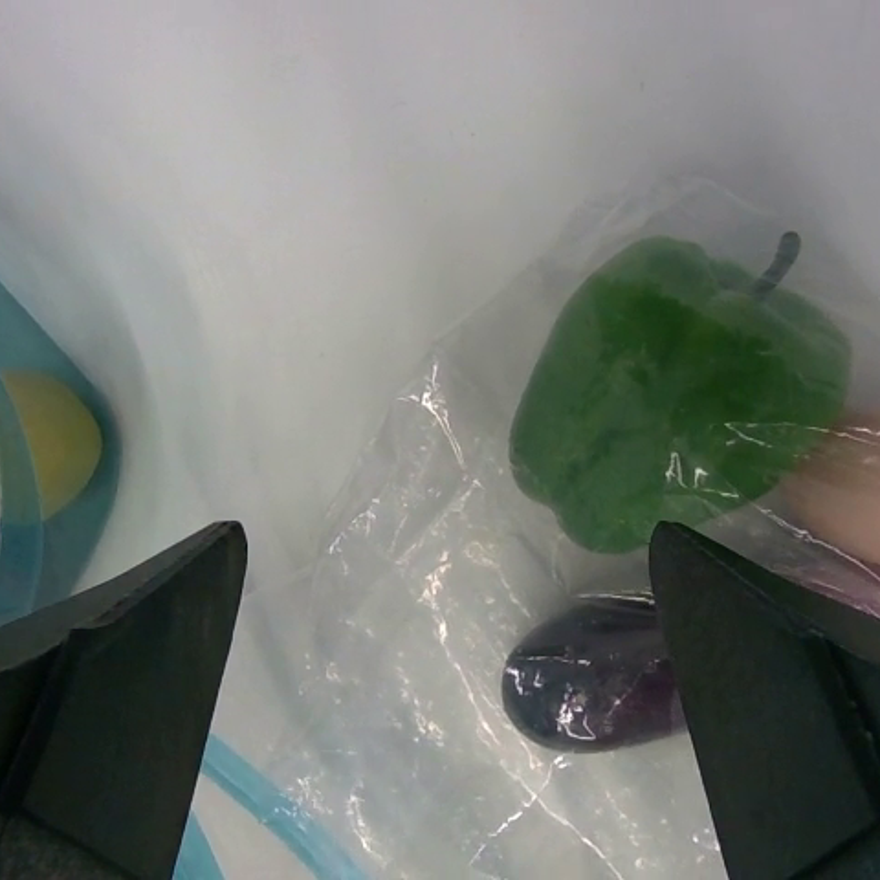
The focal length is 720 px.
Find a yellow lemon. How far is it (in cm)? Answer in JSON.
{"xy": [61, 429], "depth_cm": 30.5}
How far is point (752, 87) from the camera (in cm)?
22.6
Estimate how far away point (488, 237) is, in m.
0.261
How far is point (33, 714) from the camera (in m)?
0.076
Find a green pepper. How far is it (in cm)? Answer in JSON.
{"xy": [688, 376], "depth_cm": 17.3}
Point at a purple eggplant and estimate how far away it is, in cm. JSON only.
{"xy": [589, 677], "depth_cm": 21.6}
